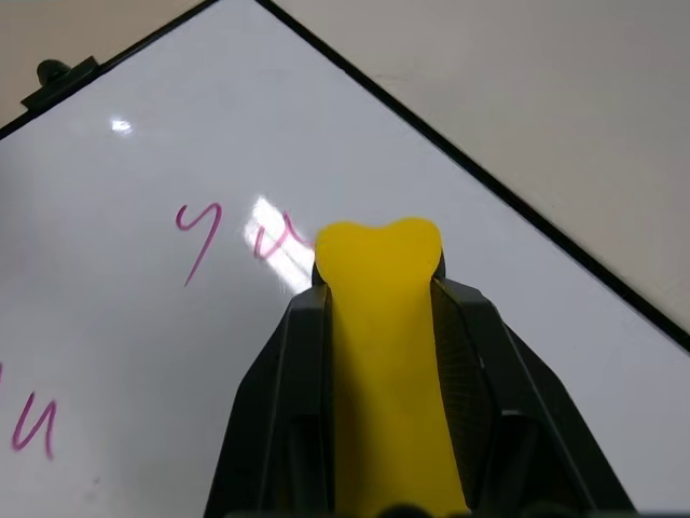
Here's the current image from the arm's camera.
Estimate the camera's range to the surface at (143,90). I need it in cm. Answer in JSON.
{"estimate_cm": 16.7}
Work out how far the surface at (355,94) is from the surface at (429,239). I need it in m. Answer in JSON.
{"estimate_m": 0.080}
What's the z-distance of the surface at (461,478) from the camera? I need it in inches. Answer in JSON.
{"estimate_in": 2.9}
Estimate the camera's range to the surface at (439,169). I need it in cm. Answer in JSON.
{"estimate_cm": 14.6}
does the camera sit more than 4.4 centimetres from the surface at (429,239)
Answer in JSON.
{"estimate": true}
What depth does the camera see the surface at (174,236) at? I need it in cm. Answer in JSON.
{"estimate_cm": 14.2}
